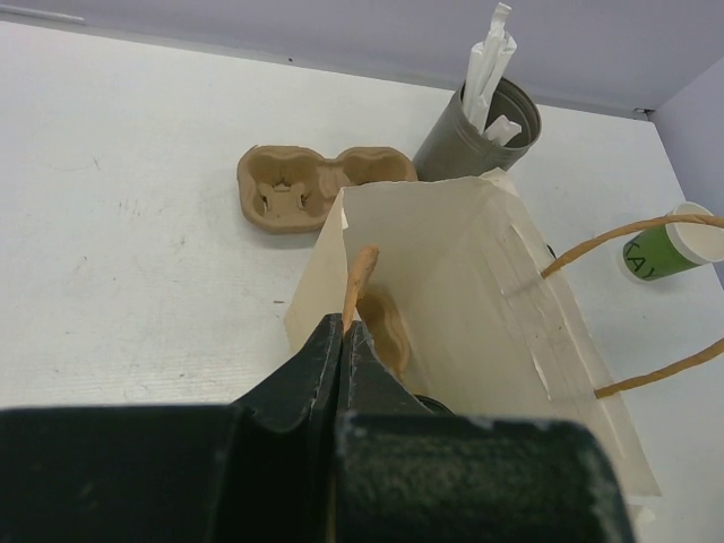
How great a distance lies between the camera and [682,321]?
65.4 cm

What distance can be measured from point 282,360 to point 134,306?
16.0 cm

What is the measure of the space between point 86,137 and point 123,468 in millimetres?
581

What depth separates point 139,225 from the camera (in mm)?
481

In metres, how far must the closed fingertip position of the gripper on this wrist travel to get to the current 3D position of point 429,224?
0.194

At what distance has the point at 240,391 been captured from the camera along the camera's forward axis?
1.469ft

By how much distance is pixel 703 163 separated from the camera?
771mm

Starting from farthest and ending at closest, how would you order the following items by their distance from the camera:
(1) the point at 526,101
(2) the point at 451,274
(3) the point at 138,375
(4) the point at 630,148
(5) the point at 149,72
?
(4) the point at 630,148 → (5) the point at 149,72 → (1) the point at 526,101 → (3) the point at 138,375 → (2) the point at 451,274

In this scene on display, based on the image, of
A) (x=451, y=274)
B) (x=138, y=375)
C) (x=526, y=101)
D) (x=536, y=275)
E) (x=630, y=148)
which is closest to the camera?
(x=536, y=275)

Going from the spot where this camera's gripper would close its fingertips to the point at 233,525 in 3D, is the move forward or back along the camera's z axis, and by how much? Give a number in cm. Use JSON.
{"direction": "back", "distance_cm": 11.1}

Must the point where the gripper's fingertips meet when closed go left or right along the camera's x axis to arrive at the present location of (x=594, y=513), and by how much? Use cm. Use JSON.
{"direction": "right", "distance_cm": 2.1}

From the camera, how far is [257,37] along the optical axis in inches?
24.57

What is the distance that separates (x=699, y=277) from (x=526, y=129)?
434mm

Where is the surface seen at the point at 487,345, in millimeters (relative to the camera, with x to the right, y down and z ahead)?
(100, 54, 349)

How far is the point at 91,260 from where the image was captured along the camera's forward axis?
1.489ft

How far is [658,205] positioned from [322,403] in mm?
847

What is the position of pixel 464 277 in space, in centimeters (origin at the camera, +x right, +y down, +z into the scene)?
(8.3, 0.1, 35.3)

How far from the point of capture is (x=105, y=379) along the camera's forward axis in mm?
417

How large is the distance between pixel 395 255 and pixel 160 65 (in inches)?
16.88

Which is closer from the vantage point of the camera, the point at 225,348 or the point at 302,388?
the point at 302,388

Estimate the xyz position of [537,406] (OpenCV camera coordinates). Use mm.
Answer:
(123, 90, 305)

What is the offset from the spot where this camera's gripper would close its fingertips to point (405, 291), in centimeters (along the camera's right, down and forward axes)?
(5.1, -0.2, 29.6)

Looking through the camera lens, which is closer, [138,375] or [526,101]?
[138,375]

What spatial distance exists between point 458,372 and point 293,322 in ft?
0.535

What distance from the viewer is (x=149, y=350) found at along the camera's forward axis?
438mm

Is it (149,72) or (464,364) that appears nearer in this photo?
(464,364)

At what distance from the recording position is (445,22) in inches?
24.90
